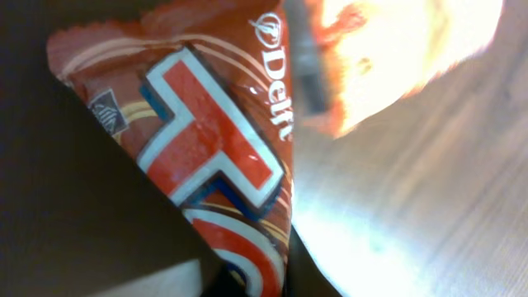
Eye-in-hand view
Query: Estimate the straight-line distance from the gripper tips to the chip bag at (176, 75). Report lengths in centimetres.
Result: 6.3 centimetres
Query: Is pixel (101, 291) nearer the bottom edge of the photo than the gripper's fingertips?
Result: yes
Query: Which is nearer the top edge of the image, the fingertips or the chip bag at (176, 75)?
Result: the chip bag at (176, 75)
